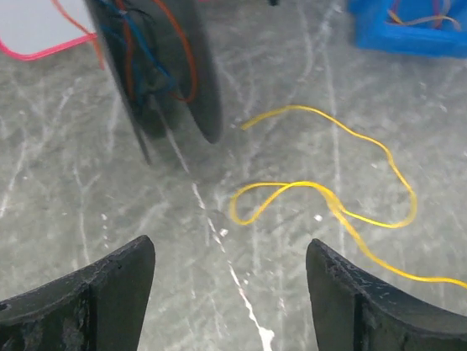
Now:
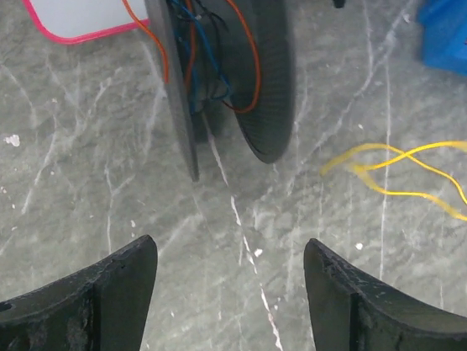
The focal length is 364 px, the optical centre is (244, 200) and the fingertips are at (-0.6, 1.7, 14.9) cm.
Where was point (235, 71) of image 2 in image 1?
[174, 63]
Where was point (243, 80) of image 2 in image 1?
[183, 72]
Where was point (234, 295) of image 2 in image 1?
[205, 274]
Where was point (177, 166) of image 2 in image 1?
[140, 160]
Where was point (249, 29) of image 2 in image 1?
[177, 24]
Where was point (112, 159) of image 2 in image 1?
[79, 160]
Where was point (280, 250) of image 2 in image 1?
[244, 228]
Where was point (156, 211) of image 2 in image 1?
[124, 203]
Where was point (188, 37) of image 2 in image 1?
[123, 34]
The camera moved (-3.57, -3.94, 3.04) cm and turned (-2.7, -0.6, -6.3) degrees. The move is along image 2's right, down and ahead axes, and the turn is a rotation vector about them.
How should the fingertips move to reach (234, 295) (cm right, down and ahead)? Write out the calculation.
Same point in image 1: (205, 274)
Lens distortion: small
With the camera's turn undone = (205, 274) rotated by (2.7, 0.6, 6.3) degrees = (202, 252)
Disparity in y = 252 - 295 = -43 px
Pixels from centre = 252 - 200 = 52 px
Depth = (focal length * move down - pixels from centre * move ahead) / disparity = (364 * (-3.94) - 52 * 3.04) / (-43) = (-1434.16 - 158.08) / (-43) = -1592.24 / (-43) = 37.0 cm
Right of the camera = (x - centre x) * depth / focal length = (234 - 244) * 37.0 / 364 = -1.0 cm
Down from the camera = (y - centre y) * depth / focal length = (295 - 200) * 37.0 / 364 = 9.7 cm
Offset = (right, down, depth) - fingertips = (-1.0, 9.7, 37.0) - (-0.6, 1.7, 14.9) = (-0.4, 8.0, 22.1) cm
If I closed now, would that point be between the fingertips? no
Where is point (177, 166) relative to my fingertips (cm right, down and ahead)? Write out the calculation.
Same point in image 1: (140, 160)
Lens distortion: small
With the camera's turn undone = (140, 160) rotated by (2.7, 0.6, 6.3) degrees = (149, 132)
Disparity in y = 132 - 166 = -34 px
Pixels from centre = 132 - 200 = -68 px
Depth = (focal length * move down - pixels from centre * move ahead) / disparity = (364 * (-3.94) - (-68) * 3.04) / (-34) = (-1434.16 - (-206.72)) / (-34) = -1227.44 / (-34) = 36.1 cm
Right of the camera = (x - centre x) * depth / focal length = (177 - 244) * 36.1 / 364 = -6.6 cm
Down from the camera = (y - centre y) * depth / focal length = (166 - 200) * 36.1 / 364 = -3.4 cm
Offset = (right, down, depth) - fingertips = (-6.6, -3.4, 36.1) - (-0.6, 1.7, 14.9) = (-6.0, -5.1, 21.2) cm
If I closed now, would that point be between the fingertips? no
